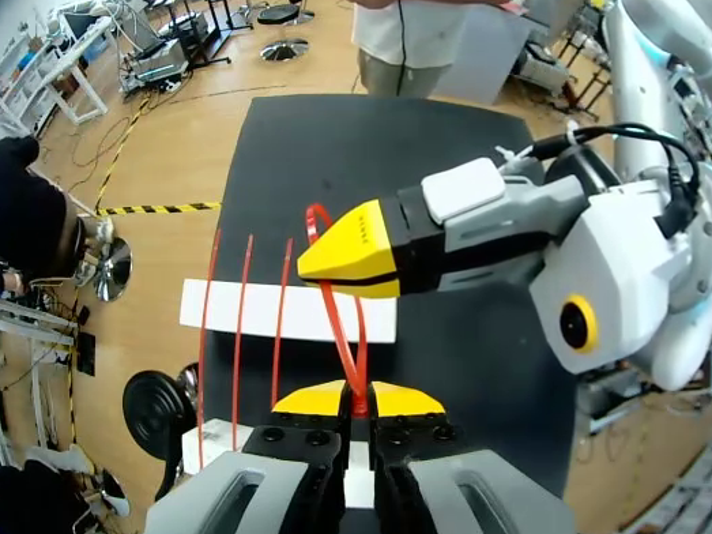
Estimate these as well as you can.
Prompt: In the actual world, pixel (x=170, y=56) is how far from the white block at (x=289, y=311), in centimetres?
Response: 238.9 centimetres

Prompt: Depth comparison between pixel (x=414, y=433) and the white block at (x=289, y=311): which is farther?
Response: the white block at (x=289, y=311)

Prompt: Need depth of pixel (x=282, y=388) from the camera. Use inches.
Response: 16.1 inches

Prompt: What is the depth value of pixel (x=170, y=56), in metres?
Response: 1.412 metres

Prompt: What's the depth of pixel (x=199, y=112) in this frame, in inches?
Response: 60.9 inches

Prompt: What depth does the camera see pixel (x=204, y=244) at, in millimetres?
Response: 1294 millimetres

